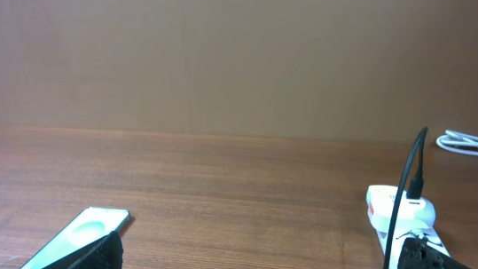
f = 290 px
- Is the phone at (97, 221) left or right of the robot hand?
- Left
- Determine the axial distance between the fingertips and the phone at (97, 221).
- 0.226 m
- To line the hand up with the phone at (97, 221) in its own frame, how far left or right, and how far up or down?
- 0.216 m to the left, then 0.176 m down
